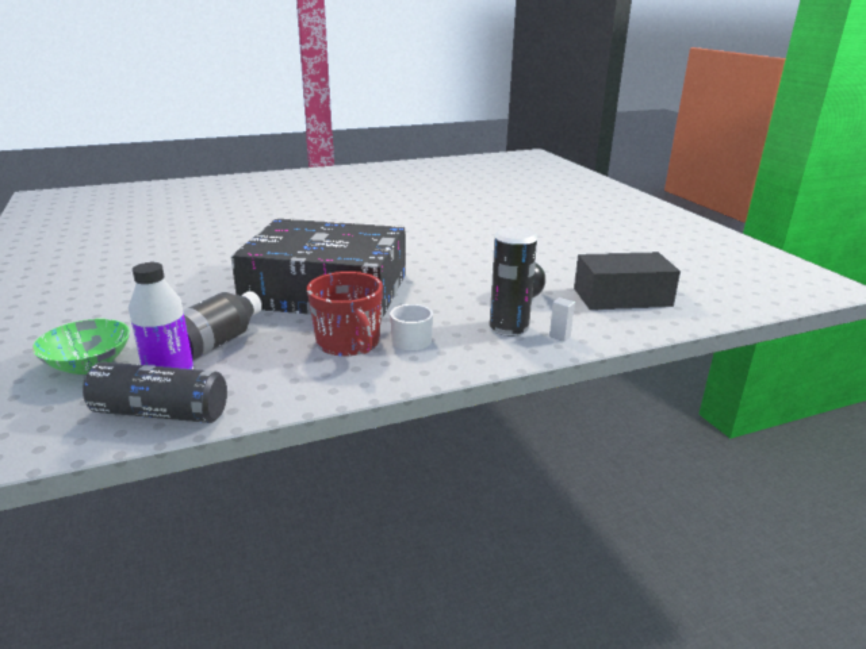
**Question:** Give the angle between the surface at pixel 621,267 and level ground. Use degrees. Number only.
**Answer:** 2

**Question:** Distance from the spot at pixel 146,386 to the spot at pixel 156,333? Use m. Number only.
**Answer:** 0.06

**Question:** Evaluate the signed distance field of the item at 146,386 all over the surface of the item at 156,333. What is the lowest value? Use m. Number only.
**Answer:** 0.01

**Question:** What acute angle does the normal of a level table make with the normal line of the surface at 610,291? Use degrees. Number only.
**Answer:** 90

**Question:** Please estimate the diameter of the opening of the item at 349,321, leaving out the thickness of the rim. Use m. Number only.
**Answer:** 0.08

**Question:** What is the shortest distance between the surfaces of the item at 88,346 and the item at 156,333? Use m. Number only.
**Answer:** 0.03

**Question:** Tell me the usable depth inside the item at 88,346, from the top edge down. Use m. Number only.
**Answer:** 0.03

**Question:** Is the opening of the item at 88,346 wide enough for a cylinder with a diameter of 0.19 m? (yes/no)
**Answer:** no

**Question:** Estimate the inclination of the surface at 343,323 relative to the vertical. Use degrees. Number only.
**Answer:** 4

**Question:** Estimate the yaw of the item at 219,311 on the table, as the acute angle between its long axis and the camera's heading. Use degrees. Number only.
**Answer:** 31

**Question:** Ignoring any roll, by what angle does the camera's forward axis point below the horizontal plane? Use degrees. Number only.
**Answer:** 28

